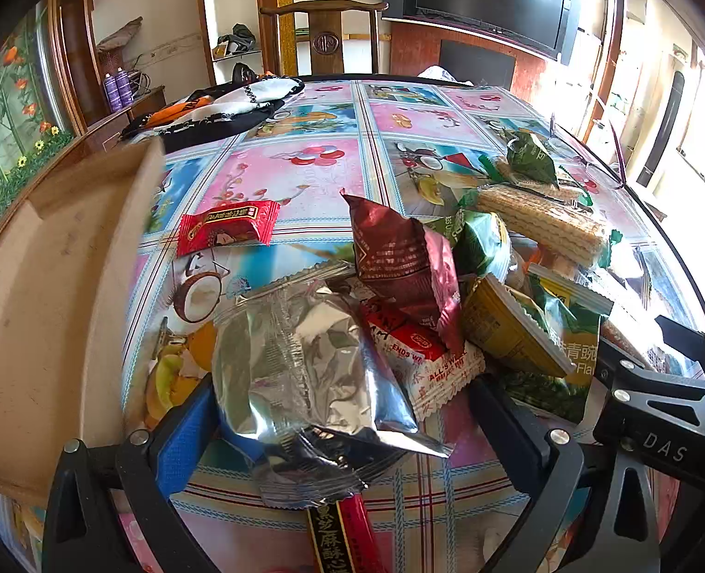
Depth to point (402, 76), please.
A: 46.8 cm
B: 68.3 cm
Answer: A: 46.8 cm
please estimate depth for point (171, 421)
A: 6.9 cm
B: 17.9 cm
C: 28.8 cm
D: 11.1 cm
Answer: A: 6.9 cm
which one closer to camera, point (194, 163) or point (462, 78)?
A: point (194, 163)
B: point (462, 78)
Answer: A: point (194, 163)
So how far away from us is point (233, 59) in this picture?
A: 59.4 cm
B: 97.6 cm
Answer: B: 97.6 cm
